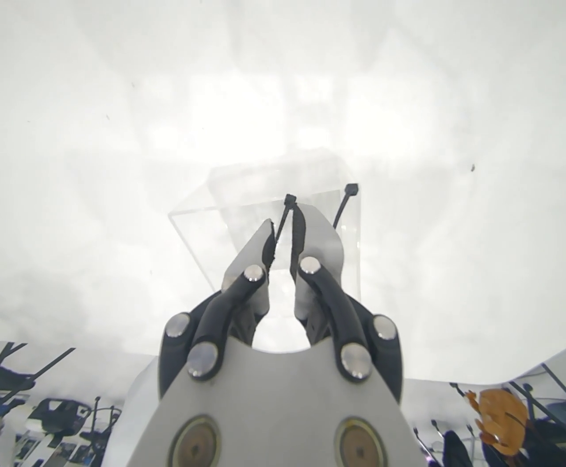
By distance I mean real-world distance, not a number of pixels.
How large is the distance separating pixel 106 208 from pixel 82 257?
0.075 metres

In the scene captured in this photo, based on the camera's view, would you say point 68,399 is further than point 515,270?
Yes

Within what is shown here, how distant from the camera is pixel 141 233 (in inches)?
6.22

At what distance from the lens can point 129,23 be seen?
88 millimetres

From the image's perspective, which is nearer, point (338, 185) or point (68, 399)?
point (338, 185)

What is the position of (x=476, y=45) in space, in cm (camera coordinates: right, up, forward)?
(8.0, 7.6, 8.4)

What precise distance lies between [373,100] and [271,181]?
6.8 centimetres

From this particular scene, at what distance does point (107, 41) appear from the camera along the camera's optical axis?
0.304ft

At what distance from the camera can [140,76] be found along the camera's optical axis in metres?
0.099

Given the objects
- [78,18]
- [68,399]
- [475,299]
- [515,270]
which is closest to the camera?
[78,18]

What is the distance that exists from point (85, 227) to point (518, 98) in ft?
0.941

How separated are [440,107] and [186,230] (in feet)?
0.565

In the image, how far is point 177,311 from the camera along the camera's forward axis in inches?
8.46

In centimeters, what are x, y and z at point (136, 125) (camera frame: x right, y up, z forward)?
(-8.6, 5.7, 11.3)

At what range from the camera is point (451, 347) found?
21.1cm

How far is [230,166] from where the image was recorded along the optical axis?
4.82 inches

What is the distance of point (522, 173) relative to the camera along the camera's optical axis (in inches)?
4.36

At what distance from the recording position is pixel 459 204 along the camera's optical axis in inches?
4.91

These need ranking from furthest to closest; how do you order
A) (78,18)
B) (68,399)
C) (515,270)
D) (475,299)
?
(68,399)
(475,299)
(515,270)
(78,18)

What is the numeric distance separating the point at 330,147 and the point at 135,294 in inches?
9.20

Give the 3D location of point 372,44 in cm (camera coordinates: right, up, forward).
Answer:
(3.7, 7.8, 8.7)

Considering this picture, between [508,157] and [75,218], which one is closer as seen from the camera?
[508,157]

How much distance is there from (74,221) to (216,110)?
0.154 m
